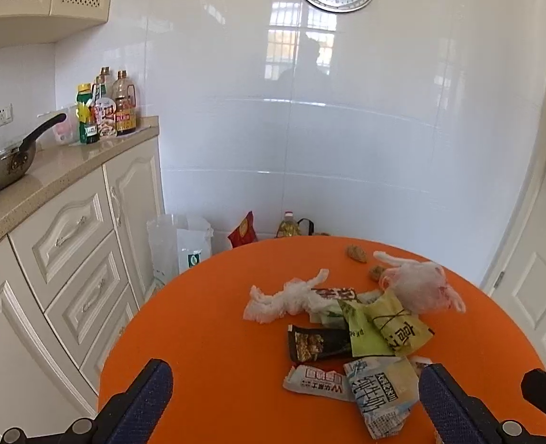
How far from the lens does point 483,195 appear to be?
3.241 feet

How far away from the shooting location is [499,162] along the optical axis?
3.003ft

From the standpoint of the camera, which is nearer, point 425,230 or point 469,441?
point 469,441

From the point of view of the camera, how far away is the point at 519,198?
0.926 meters

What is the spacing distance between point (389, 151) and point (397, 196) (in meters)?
0.189

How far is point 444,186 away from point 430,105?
0.329 meters

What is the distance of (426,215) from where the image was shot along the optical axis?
1.108 metres

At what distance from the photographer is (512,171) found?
2.962 ft

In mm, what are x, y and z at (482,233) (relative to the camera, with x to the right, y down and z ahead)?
(892, 15, 1044)

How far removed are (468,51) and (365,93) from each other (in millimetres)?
460

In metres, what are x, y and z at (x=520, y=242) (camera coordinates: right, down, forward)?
(1.093, 0.043, 0.983)

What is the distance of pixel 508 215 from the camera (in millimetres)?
970

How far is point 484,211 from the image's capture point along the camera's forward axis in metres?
1.010

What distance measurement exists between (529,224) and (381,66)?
91.0cm

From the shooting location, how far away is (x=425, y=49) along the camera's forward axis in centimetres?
85.9

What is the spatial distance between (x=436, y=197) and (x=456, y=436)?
1186 mm

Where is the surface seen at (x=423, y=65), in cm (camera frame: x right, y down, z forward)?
(53.3, -60.5, 89.0)

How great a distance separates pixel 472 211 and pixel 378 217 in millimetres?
410

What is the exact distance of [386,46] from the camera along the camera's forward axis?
2.971ft

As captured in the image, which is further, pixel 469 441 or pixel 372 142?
pixel 372 142
